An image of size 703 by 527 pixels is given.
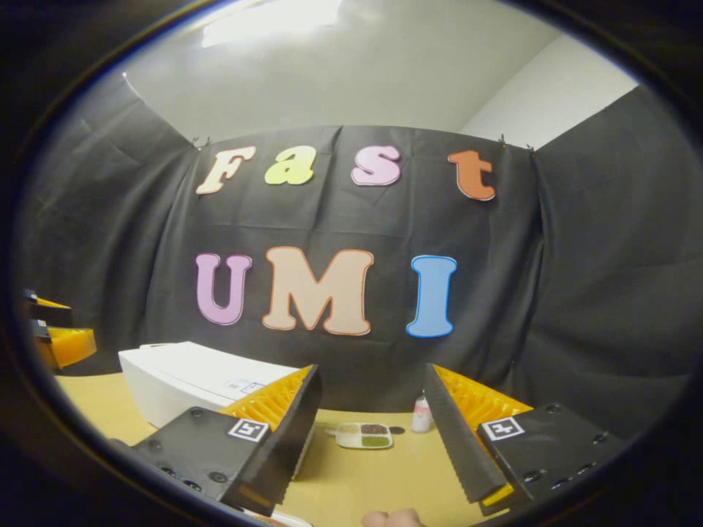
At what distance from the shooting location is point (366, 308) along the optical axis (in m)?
0.758

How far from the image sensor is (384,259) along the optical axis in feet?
2.574

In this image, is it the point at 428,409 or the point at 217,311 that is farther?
the point at 217,311

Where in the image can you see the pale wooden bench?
(374, 476)

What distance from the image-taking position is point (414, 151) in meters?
0.869

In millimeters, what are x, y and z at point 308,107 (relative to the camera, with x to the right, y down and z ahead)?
(-359, -1316, 1377)

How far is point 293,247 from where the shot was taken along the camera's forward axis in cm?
81.7

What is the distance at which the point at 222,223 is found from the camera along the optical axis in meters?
0.851

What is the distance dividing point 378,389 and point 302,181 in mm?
934

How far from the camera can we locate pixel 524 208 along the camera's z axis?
2.343ft

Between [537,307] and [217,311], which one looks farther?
[217,311]

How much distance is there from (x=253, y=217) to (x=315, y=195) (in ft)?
0.862

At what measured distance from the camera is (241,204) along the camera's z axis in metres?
0.864

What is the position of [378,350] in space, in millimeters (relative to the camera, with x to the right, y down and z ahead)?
(84, 328, 731)

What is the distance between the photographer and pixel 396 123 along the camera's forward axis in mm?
1595

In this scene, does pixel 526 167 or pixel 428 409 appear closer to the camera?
pixel 428 409

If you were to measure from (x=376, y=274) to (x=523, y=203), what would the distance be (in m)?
0.673

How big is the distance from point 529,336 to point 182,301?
4.469 feet
